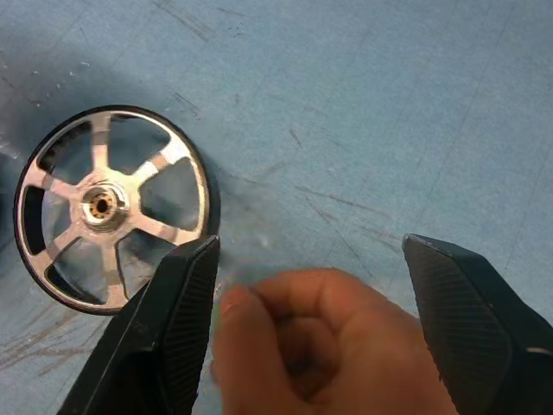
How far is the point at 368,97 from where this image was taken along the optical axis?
178mm

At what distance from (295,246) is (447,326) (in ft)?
0.278

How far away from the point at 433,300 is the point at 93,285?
0.464ft

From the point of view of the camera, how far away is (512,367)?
5.9cm

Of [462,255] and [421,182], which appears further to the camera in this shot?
[421,182]

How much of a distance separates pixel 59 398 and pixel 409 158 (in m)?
0.198

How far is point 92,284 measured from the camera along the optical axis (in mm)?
156

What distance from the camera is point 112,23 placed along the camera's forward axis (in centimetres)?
18.6

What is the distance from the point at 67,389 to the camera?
0.496ft

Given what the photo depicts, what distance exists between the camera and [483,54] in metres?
0.188

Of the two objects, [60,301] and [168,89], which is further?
[168,89]

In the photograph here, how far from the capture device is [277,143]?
170 mm

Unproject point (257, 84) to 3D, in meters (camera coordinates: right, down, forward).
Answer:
(-0.007, -0.065, 0.178)

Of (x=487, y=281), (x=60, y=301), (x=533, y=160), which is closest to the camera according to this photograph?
(x=487, y=281)

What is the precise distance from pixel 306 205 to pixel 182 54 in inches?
4.13

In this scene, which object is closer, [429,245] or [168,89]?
[429,245]

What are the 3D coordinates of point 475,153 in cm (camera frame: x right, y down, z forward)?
(10.4, -2.8, 17.2)

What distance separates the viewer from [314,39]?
0.186 meters

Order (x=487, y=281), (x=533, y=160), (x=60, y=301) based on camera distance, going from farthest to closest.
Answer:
(x=533, y=160), (x=60, y=301), (x=487, y=281)

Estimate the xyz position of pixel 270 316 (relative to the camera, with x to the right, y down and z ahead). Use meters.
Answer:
(0.000, 0.039, 0.124)

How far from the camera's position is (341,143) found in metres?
0.171

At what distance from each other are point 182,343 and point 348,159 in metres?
0.125

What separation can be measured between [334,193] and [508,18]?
0.498 feet
